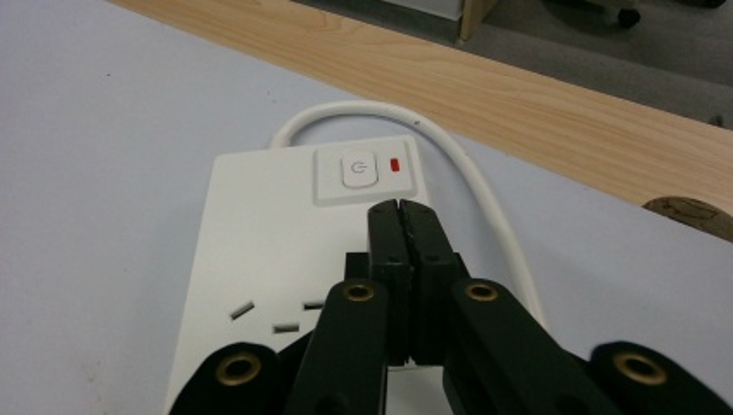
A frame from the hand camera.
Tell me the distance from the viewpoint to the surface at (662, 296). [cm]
13.6 cm
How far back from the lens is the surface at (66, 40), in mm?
268 mm
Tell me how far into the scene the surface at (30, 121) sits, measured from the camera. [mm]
218 mm
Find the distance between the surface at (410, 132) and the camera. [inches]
7.5 in
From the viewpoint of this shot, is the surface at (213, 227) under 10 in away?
yes
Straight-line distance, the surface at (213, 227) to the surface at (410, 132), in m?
0.105 m
